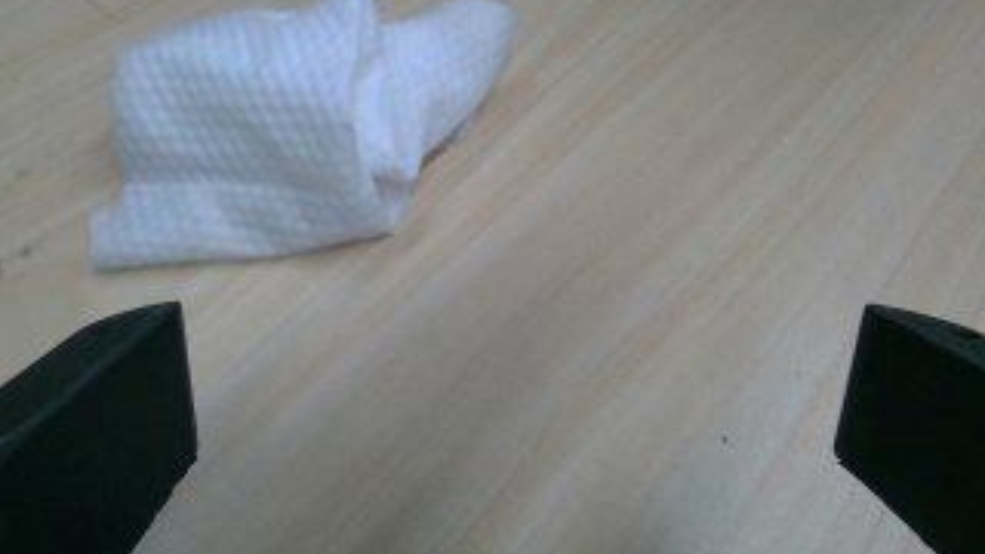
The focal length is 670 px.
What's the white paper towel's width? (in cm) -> Around 5.6 centimetres across.
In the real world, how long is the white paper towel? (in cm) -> That's around 9.4 centimetres.
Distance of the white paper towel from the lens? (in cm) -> That's 14.4 centimetres.
